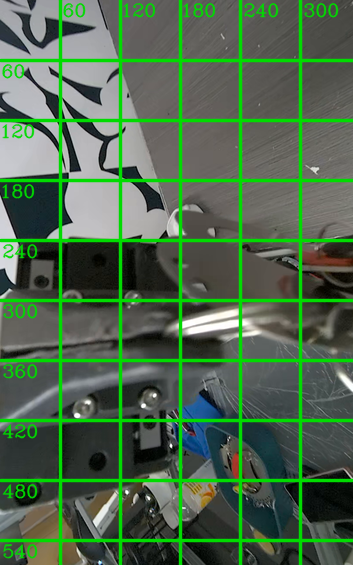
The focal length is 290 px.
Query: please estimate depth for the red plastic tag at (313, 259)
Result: 9.3 centimetres from the camera.
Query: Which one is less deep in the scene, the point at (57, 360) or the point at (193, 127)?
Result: The point at (57, 360), by the look of it.
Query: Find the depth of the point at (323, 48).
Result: 34.2 centimetres or so.
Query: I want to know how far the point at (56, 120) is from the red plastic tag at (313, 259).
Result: Roughly 66.4 centimetres.
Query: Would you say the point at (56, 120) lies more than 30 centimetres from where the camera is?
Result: Yes
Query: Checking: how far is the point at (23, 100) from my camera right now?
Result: About 55.8 centimetres.
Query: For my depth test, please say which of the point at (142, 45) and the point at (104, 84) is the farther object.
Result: Looks like the point at (104, 84).
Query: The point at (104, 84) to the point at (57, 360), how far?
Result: About 76.9 centimetres.
